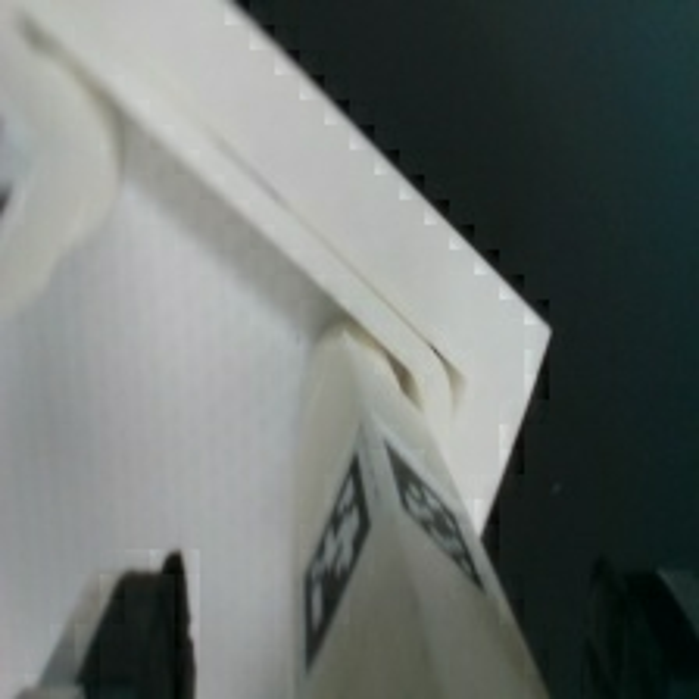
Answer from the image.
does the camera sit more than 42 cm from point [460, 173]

no

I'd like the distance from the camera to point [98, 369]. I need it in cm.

16.6

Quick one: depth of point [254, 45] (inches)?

5.3

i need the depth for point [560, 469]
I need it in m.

0.196

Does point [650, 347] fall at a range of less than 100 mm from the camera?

no

